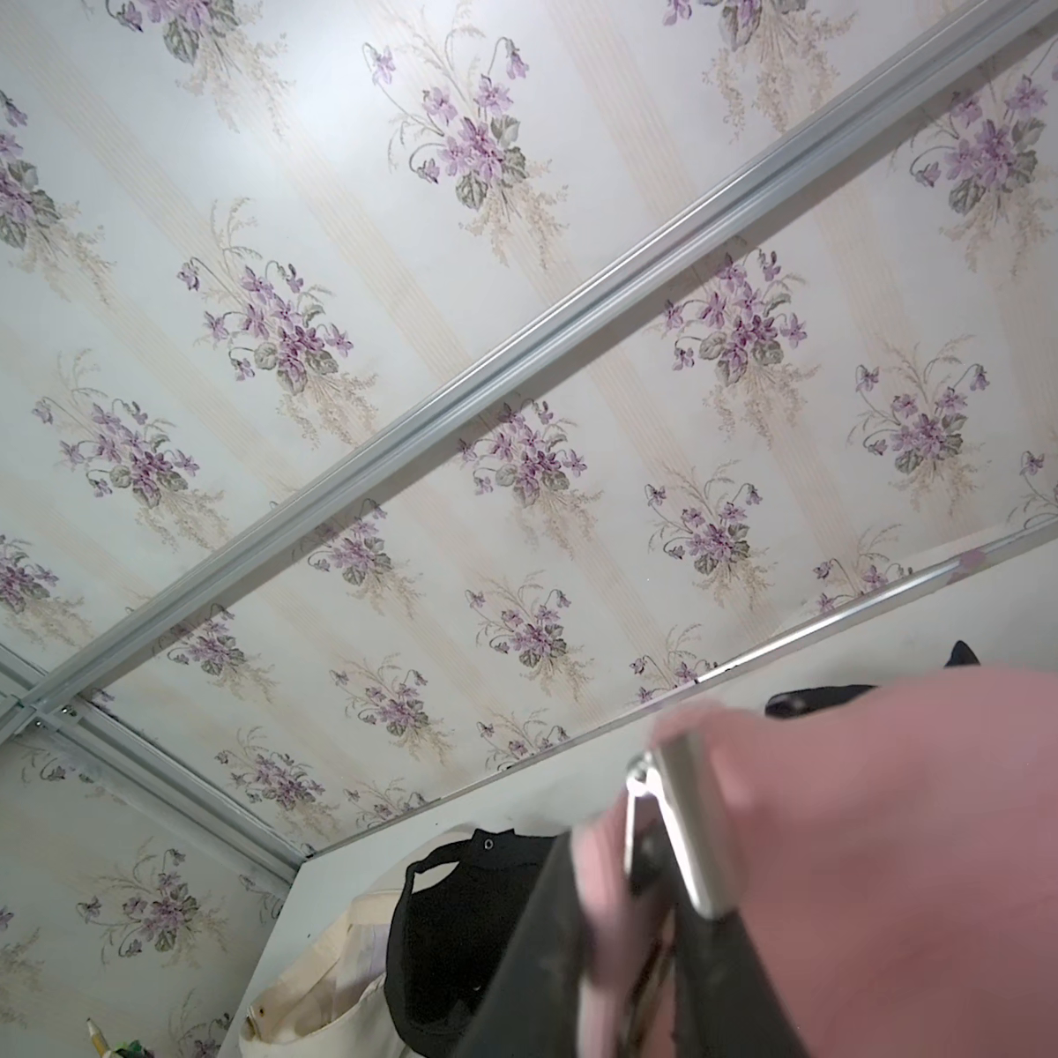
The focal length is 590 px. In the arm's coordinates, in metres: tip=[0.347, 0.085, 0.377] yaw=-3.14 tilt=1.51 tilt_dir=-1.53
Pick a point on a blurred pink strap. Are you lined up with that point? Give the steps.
Blurred pink strap: pixel (606, 880)
Going straight down, the gripper lands at: (622, 863)
Error right in the image: about 0.004 m
Error up in the image: about -0.010 m
Image right, in the arm's axes = (cos(yaw), sin(yaw)) = (cos(-3.14), sin(-3.14)) = (-1.000, -0.002)
Image up, in the arm's axes = (-sin(yaw), cos(yaw)) = (0.002, -1.000)
Move = error right * image right + error up * image up = 0.004 * (-1.000, -0.002) + (-0.010) * (0.002, -1.000) = (-0.004, 0.010) m
New position = tip + move = (0.347, 0.085) + (-0.004, 0.010) = (0.343, 0.095) m
Length of the move = sqrt((-0.004)^2 + 0.010^2) = 0.011 m
Lined up (within 0.02 m)? 0.011 < 0.02, so yes
